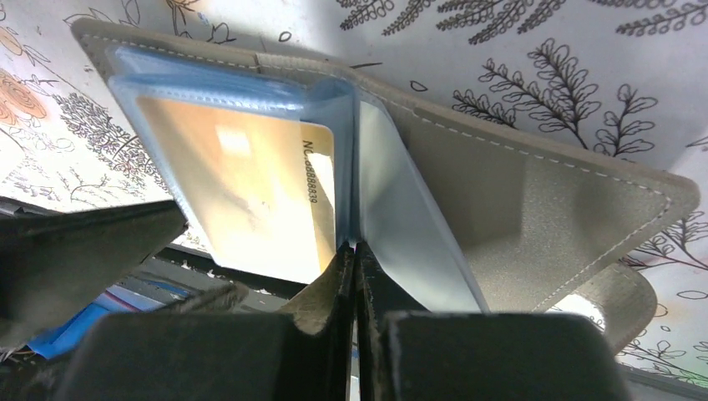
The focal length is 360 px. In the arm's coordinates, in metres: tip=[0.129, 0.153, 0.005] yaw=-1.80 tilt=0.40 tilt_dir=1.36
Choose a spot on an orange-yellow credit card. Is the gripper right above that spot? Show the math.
Orange-yellow credit card: pixel (246, 162)
Going straight down, the gripper lands at: (358, 242)
Offset right in the image ≈ -0.026 m
Offset up in the image ≈ 0.055 m
Image right, in the arm's axes = (cos(yaw), sin(yaw)) = (cos(-1.80), sin(-1.80)) = (-0.227, -0.974)
Image up, in the arm's axes = (-sin(yaw), cos(yaw)) = (0.974, -0.227)
Move = offset right × image right + offset up × image up = -0.026 × (-0.227, -0.974) + 0.055 × (0.974, -0.227) = (0.059, 0.013) m
New position = tip + move = (0.129, 0.153) + (0.059, 0.013) = (0.188, 0.166) m
Length of the move = √(0.059² + 0.013²) = 0.060 m
Lined up (within 0.02 m)? 0.060 ≥ 0.02, so no
